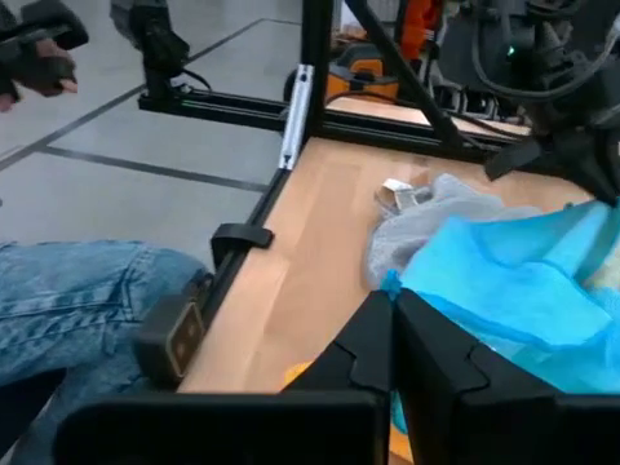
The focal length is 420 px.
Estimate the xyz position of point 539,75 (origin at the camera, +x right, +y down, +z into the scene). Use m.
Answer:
(0.199, -0.137, 0.346)

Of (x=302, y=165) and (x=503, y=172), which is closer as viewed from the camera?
(x=503, y=172)

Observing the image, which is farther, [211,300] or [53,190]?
[53,190]

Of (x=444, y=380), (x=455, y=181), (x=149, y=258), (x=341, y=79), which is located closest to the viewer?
(x=444, y=380)

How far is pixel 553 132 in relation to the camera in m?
0.363

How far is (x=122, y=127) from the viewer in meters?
2.413

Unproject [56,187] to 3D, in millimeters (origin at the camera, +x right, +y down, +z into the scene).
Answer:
(-1095, -193, 1908)

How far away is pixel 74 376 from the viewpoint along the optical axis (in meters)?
0.639

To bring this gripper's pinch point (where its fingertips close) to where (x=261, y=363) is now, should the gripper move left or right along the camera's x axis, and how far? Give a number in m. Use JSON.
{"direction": "left", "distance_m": 0.058}

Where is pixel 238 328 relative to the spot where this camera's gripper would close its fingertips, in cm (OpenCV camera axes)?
(-7.9, 6.2, 24.9)

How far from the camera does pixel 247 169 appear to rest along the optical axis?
6.956ft

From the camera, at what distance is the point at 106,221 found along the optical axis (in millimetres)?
1738

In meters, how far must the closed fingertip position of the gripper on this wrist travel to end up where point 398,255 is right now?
0.310

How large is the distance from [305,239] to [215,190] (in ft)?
5.165

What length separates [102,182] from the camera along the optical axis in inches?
77.43

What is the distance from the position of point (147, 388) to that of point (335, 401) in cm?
31.3

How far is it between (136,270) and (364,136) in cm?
37.2

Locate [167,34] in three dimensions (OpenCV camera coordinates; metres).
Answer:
(-0.203, -0.285, 0.619)

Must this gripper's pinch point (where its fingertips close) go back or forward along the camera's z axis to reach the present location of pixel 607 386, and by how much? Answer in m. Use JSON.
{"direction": "forward", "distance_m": 0.134}

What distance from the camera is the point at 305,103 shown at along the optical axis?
1.920ft

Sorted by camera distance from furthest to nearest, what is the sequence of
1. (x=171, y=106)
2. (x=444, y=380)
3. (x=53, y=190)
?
1. (x=53, y=190)
2. (x=171, y=106)
3. (x=444, y=380)

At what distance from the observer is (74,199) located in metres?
1.847

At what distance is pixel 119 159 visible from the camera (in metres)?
2.132

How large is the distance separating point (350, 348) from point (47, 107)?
3008mm

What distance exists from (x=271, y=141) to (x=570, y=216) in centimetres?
212.5

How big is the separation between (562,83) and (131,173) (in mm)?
2007

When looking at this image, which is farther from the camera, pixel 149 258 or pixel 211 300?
pixel 149 258
